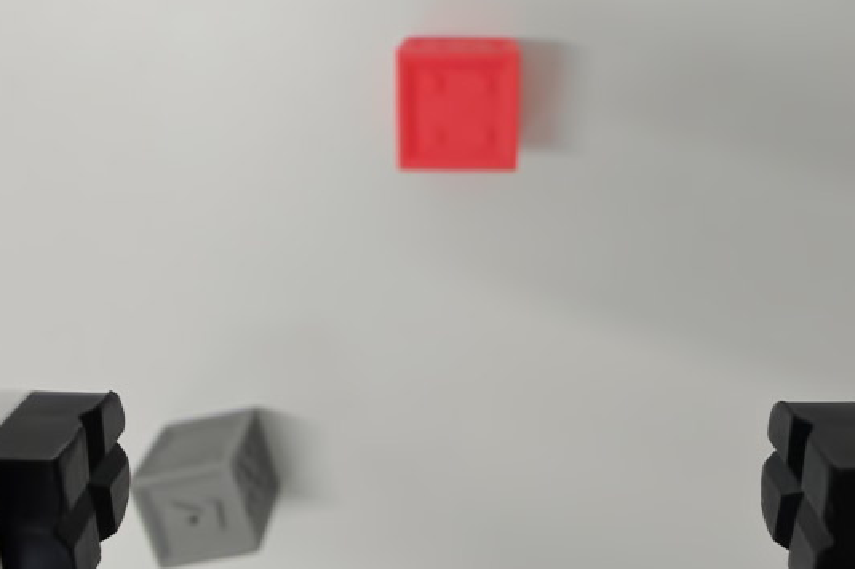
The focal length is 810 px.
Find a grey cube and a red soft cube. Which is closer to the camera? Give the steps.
Grey cube: pixel (205, 483), depth ~ 41.0 cm
Red soft cube: pixel (457, 82), depth ~ 35.4 cm
Comparison: 35.4 < 41.0
Closer to the camera: red soft cube
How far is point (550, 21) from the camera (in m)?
0.396
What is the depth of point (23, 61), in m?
0.403
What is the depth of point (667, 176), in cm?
41.6
